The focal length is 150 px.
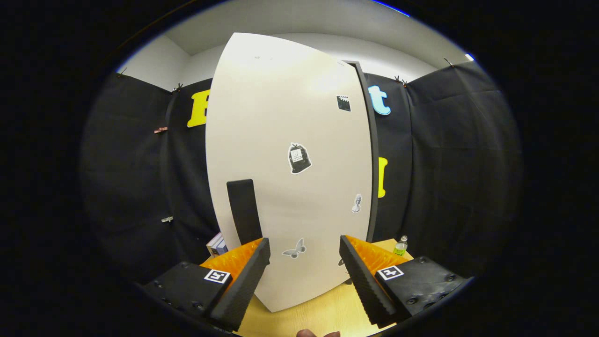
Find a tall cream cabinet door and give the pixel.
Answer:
(286, 155)

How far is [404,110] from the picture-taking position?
2.735 ft

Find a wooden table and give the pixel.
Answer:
(323, 313)

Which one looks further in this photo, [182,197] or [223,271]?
[182,197]

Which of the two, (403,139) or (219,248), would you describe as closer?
(219,248)

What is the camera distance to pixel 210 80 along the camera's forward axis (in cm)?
73.9

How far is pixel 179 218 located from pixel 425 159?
1681 mm

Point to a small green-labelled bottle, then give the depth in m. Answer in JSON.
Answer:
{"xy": [400, 246], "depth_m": 0.504}

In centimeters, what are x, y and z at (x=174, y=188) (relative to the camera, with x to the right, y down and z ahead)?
(-80.2, 9.9, 70.7)

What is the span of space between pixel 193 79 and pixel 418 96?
169.9cm

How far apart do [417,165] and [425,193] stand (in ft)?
0.74

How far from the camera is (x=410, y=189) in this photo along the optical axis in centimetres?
91.2

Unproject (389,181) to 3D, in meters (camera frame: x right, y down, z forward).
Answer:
(0.575, 0.052, 0.904)

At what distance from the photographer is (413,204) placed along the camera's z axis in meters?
0.89

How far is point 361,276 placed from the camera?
76 mm

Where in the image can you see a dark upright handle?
(244, 211)

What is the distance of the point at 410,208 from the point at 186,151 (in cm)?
159.7

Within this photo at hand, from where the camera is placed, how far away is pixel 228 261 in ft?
0.30

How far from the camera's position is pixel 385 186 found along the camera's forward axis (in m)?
0.91

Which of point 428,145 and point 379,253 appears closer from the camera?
point 379,253

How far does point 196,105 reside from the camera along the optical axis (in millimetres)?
747
